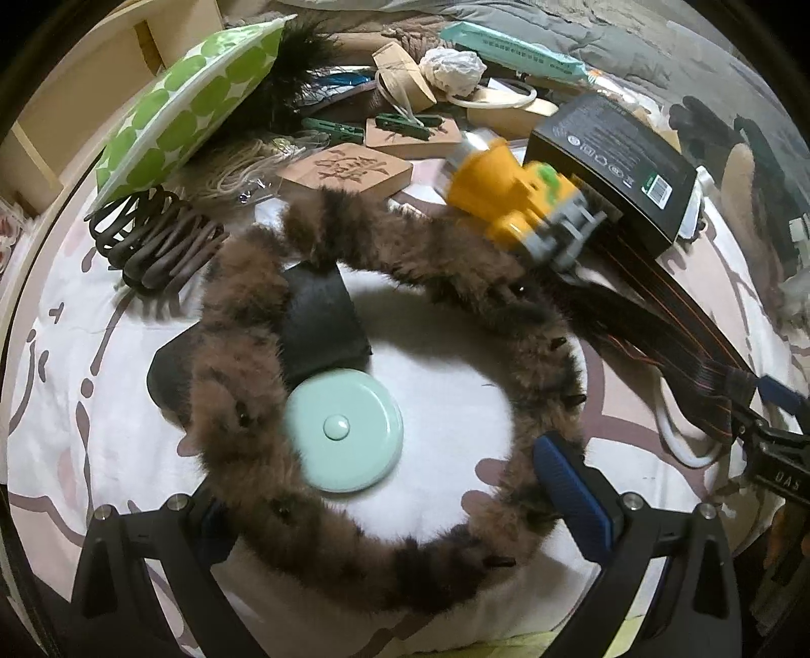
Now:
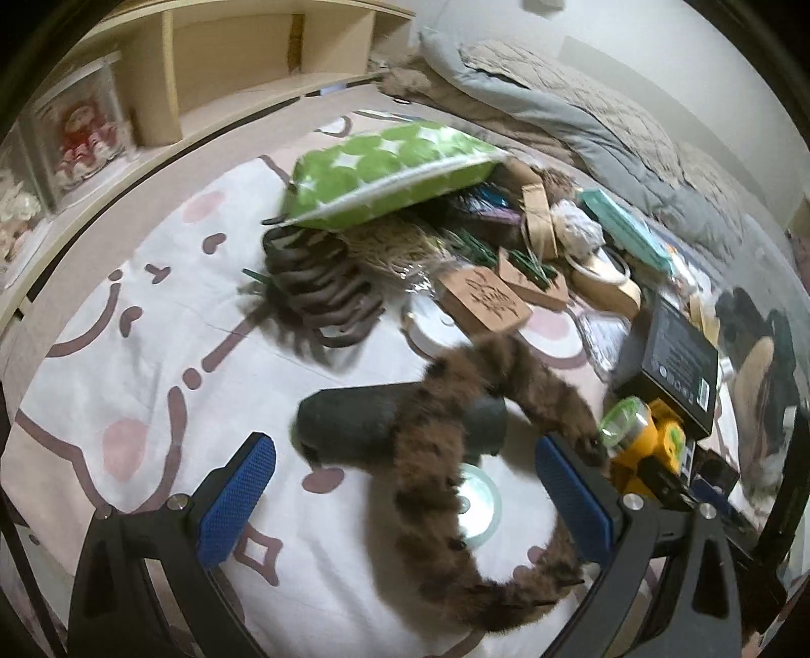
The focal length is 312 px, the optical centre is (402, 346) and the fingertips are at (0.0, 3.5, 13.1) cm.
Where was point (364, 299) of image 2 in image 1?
[198, 233]
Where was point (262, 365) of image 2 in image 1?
[130, 346]
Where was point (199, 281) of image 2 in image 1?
[84, 299]
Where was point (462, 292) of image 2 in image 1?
[307, 175]
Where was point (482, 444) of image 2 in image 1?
[335, 344]
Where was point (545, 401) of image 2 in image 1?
[410, 253]
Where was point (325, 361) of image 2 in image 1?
[180, 313]
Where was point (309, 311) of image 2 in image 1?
[142, 272]
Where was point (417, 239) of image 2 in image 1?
[252, 150]
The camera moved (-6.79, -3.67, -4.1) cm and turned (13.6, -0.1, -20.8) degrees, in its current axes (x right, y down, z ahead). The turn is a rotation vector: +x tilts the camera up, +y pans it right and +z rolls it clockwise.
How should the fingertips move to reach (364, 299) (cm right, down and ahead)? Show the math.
In image 1: (198, 233)
Lens distortion: too large to triangulate
Depth by eye ≈ 19.8 cm
Right of the camera = (x - centre x) × depth / focal length = (364 - 402) × 19.8 / 312 = -2.4 cm
Down from the camera = (y - centre y) × depth / focal length = (299 - 346) × 19.8 / 312 = -3.0 cm
Offset = (right, down, depth) - fingertips = (-2.4, -3.0, 19.8) - (0.0, 3.5, 13.1) = (-2.4, -6.5, 6.7) cm
Would the fingertips close on that exact spot? no
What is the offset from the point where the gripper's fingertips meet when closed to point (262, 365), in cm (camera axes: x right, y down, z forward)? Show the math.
In image 1: (130, 346)
Lens distortion: too large to triangulate
Depth by eye ≈ 17.4 cm
Right of the camera ≈ -8.4 cm
Down from the camera ≈ 1.1 cm
Offset = (right, down, depth) - fingertips = (-8.4, 1.1, 17.4) - (0.0, 3.5, 13.1) = (-8.4, -2.4, 4.3) cm
Would the fingertips close on that exact spot? no
